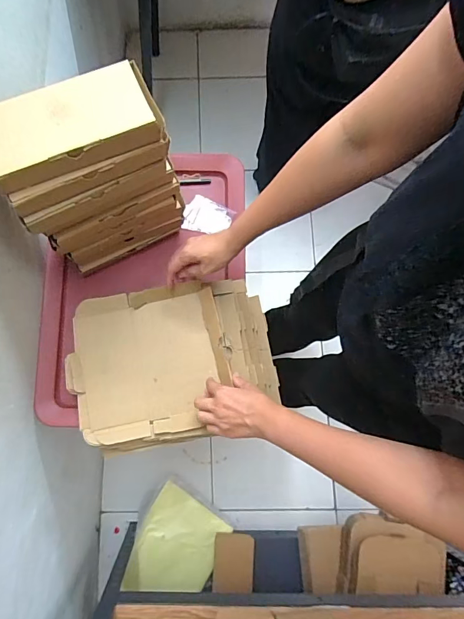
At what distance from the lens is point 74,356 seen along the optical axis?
2.020 feet

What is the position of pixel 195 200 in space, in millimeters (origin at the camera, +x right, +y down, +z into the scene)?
(-74, -206, 724)

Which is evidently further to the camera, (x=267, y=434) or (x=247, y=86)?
(x=247, y=86)

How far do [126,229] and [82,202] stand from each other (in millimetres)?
128

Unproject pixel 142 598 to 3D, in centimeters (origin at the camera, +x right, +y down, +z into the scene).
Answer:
(-18.8, 59.0, 75.6)

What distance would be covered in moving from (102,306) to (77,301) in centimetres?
6.0

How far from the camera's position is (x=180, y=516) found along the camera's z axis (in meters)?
1.08

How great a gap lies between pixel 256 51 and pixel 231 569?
172.4 cm

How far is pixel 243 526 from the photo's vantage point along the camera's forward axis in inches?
46.52

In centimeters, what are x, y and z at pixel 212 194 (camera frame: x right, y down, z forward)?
(-4.4, -22.8, 75.9)

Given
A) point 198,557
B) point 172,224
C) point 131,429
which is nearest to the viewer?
point 131,429

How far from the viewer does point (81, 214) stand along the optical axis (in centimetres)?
49.9

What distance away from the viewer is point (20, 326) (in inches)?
22.06

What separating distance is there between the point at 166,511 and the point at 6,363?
30.19 inches

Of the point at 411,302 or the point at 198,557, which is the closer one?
the point at 411,302

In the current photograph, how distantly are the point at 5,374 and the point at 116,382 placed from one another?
17.6 centimetres

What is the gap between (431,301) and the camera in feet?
1.09

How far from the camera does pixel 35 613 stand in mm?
631

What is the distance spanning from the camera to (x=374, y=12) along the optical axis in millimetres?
640

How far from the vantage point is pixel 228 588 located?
38.18 inches

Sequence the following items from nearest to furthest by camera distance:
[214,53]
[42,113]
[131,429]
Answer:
[42,113] → [131,429] → [214,53]

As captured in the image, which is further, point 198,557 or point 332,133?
point 198,557

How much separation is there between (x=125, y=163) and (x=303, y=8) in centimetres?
47.3
